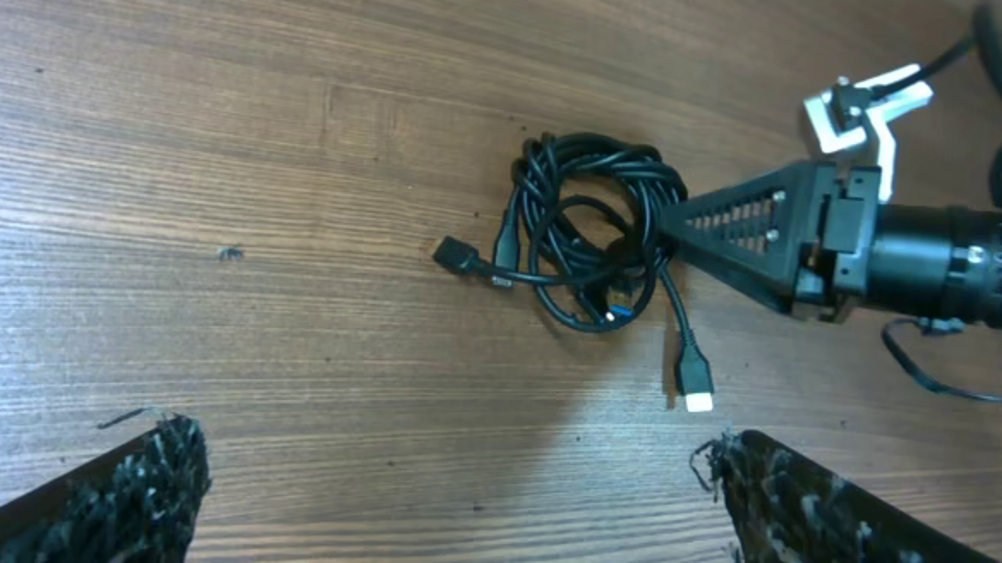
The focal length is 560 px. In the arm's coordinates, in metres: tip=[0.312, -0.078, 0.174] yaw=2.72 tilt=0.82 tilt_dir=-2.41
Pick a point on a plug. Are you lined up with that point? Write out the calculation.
Plug: at (692, 368)
Going straight down, the gripper lands at: (313, 426)
Error right in the image ≈ 0.228 m
Error up in the image ≈ 0.034 m
Image right, in the arm's axes = (cos(yaw), sin(yaw)) = (cos(2.72), sin(2.72)) = (-0.912, 0.409)
Image up, in the arm's axes = (-sin(yaw), cos(yaw)) = (-0.409, -0.912)
Move = error right × image right + error up × image up = 0.228 × (-0.912, 0.409) + 0.034 × (-0.409, -0.912) = (-0.222, 0.062) m
Target = tip + move = (0.312, -0.078) + (-0.222, 0.062) = (0.090, -0.016) m
Distance to move = √((-0.222)² + 0.062²) = 0.230 m
Lined up (within 0.02 m)? 0.230 ≥ 0.02, so no
